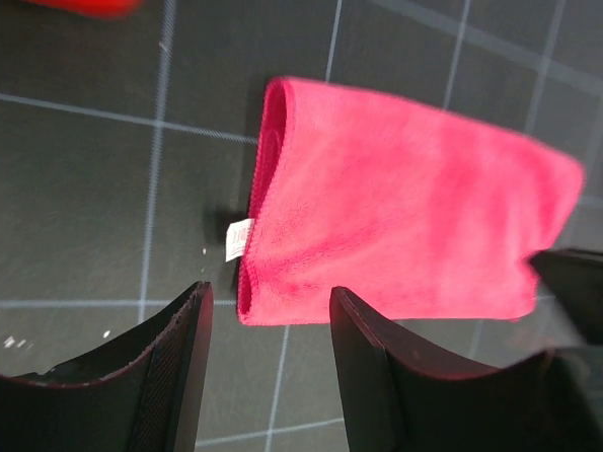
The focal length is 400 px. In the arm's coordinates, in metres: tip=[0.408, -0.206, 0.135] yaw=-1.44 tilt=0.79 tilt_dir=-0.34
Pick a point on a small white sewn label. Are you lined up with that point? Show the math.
Small white sewn label: pixel (239, 230)
Where the gripper would land if lowered vertically: (194, 242)
Error right in the image ≈ 0.023 m
Error up in the image ≈ 0.009 m
Image right, in the arm's axes = (cos(yaw), sin(yaw)) = (cos(-1.44), sin(-1.44)) = (0.130, -0.991)
Image up, in the arm's axes = (-sin(yaw), cos(yaw)) = (0.991, 0.130)
Move = error right × image right + error up × image up = 0.023 × (0.130, -0.991) + 0.009 × (0.991, 0.130) = (0.012, -0.022) m
Goal = tip + move = (0.408, -0.206) + (0.012, -0.022) = (0.420, -0.228) m
Length of the move = √(0.012² + (-0.022)²) = 0.025 m
Lined up (within 0.02 m)? 0.025 ≥ 0.02, so no
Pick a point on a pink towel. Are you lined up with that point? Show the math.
Pink towel: pixel (417, 207)
Where the gripper would land if lowered vertically: (194, 242)
Error right in the image ≈ 0.163 m
Error up in the image ≈ 0.018 m
Image right, in the arm's axes = (cos(yaw), sin(yaw)) = (cos(-1.44), sin(-1.44)) = (0.130, -0.991)
Image up, in the arm's axes = (-sin(yaw), cos(yaw)) = (0.991, 0.130)
Move = error right × image right + error up × image up = 0.163 × (0.130, -0.991) + 0.018 × (0.991, 0.130) = (0.039, -0.159) m
Goal = tip + move = (0.408, -0.206) + (0.039, -0.159) = (0.447, -0.365) m
Length of the move = √(0.039² + (-0.159)²) = 0.164 m
Lined up (within 0.02 m)? 0.164 ≥ 0.02, so no
